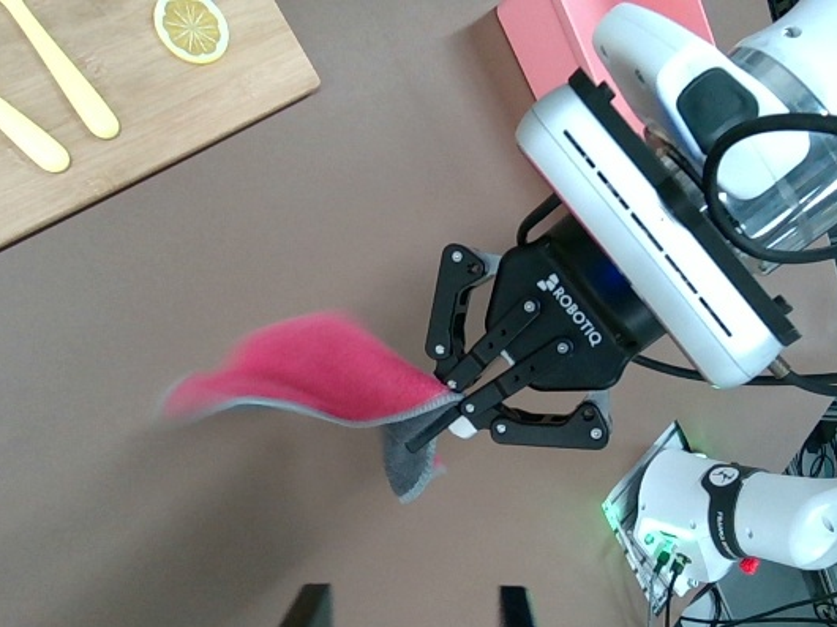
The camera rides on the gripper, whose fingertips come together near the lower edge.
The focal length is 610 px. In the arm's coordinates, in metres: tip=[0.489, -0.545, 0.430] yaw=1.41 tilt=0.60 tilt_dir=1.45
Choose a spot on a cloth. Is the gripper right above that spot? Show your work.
Cloth: pixel (316, 364)
Spot straight below the gripper: (155, 433)
Error right in the picture ≈ 0.033 m
Error up in the picture ≈ 0.064 m
Picture right, in the arm's axes = (cos(yaw), sin(yaw)) = (cos(1.41), sin(1.41)) = (0.160, 0.987)
Picture up, in the arm's axes = (-sin(yaw), cos(yaw)) = (-0.987, 0.160)
Move = error right × picture right + error up × picture up = 0.033 × (0.160, 0.987) + 0.064 × (-0.987, 0.160) = (-0.058, 0.043) m
New position = tip + move = (0.489, -0.545) + (-0.058, 0.043) = (0.431, -0.502) m
Distance to move = √((-0.058)² + 0.043²) = 0.072 m
Lined up (within 0.02 m)? 0.072 ≥ 0.02, so no
